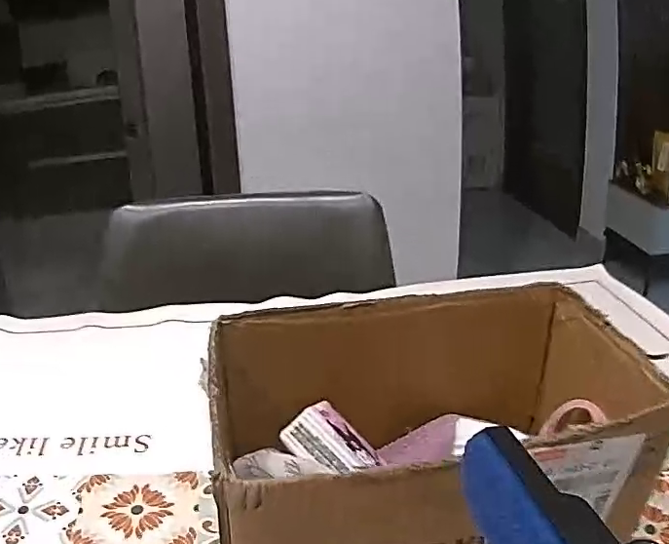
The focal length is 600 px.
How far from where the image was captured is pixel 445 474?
0.24 m

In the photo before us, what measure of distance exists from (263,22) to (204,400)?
109.3 cm

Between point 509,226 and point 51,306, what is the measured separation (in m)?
2.34

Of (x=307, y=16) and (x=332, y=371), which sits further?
(x=307, y=16)

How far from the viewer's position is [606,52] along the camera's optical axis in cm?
243.1

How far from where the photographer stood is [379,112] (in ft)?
4.90

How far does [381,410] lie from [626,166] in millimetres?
2507

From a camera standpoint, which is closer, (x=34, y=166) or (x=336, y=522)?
(x=336, y=522)

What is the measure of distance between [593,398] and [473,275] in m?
2.30

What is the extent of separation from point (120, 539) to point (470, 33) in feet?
12.50

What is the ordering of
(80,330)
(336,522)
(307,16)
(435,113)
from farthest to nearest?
(435,113) > (307,16) > (80,330) > (336,522)

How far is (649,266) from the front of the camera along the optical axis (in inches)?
93.13

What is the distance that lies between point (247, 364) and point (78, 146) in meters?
3.23

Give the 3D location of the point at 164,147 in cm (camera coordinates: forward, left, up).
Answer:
(160.3, 47.1, 35.0)

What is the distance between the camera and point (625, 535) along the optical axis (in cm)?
30.0

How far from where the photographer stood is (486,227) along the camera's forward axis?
317.8 centimetres

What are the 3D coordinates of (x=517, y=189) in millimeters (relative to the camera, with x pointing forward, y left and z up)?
(3587, -1149, 498)

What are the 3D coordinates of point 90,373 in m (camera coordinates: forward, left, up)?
(0.569, 0.247, -0.106)

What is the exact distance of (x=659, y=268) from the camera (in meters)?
2.37

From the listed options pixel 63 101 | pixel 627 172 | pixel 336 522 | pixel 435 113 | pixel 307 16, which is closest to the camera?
pixel 336 522

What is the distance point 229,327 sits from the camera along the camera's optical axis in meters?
0.36

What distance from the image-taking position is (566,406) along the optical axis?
1.147 feet

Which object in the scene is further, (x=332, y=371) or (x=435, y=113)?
(x=435, y=113)
